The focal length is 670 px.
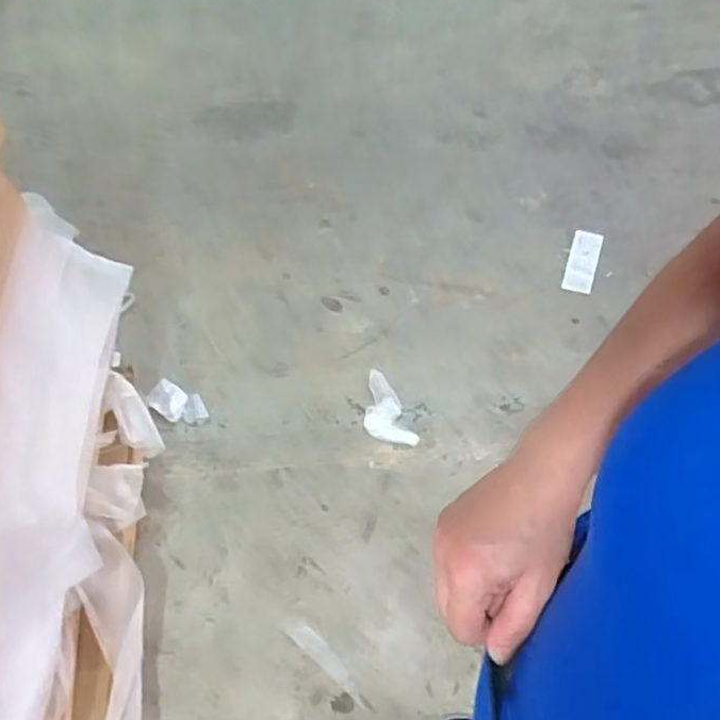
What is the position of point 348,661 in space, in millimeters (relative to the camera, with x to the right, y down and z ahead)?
(-20, 555, 1199)

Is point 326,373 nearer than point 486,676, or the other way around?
point 486,676

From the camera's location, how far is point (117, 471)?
4.089 feet

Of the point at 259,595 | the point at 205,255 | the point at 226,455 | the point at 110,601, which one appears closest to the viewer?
the point at 110,601

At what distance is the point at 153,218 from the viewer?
185.5 cm

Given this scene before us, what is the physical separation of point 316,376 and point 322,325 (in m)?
0.143

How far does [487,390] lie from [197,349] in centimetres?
67.7

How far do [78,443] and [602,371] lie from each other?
1.050m

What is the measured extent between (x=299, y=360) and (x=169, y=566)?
53.1 centimetres

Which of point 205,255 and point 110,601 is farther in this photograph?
point 205,255

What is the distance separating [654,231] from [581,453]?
180.8 centimetres

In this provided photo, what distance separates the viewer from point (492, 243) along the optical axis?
5.917 feet

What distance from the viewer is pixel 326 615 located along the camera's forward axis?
1254 mm

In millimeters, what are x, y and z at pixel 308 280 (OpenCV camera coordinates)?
(-126, -195, 1701)

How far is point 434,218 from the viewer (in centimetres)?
183.4

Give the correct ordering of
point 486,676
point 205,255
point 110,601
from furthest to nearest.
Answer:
point 205,255, point 110,601, point 486,676

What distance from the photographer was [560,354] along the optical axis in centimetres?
154.6

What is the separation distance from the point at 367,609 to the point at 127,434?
58.0cm

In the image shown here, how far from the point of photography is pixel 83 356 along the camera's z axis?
1.254 metres

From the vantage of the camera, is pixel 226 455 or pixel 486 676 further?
pixel 226 455

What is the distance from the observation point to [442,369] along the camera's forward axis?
1.549m

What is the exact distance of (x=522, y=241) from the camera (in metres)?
1.819

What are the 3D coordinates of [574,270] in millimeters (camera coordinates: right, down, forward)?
(546, -227, 1709)
